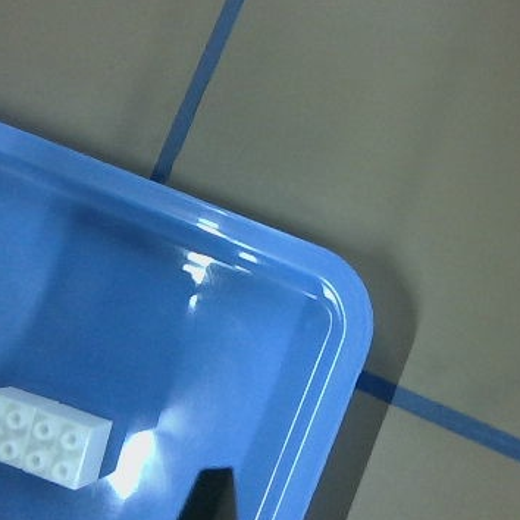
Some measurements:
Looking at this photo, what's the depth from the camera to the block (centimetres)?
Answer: 34.0 cm
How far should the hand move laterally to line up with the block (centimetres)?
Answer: left: 16.3 cm
